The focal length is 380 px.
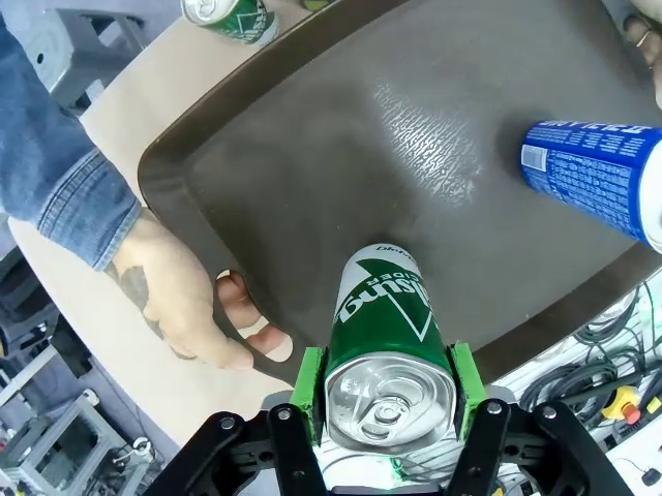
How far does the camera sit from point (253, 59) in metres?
0.195

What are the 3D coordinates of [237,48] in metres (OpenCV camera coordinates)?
(-0.103, -0.226, 0.364)

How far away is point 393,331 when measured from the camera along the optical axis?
0.123 meters

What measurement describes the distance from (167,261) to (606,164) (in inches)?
8.89

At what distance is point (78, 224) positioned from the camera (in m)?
0.182

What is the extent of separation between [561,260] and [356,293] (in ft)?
0.591

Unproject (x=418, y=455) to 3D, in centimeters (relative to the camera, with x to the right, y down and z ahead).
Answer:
(19.8, 45.7, 74.4)

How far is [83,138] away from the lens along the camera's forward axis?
7.86 inches

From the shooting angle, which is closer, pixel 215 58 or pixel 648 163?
pixel 648 163

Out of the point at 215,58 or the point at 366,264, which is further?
the point at 215,58

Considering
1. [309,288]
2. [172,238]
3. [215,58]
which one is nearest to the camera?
[172,238]

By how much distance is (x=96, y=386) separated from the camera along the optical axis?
178.9 centimetres

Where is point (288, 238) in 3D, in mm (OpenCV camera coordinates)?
(-29, -10, 258)

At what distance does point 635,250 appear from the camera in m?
0.226

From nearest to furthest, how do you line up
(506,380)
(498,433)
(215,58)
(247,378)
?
(498,433)
(215,58)
(247,378)
(506,380)

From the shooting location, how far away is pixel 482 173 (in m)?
0.228

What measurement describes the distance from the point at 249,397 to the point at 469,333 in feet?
1.246

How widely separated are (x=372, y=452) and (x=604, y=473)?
0.259 ft

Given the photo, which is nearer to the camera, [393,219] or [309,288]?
[393,219]

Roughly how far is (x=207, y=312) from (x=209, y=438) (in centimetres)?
13.1

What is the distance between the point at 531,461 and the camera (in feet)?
0.289

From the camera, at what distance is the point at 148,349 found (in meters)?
0.516

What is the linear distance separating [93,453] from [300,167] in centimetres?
229.0
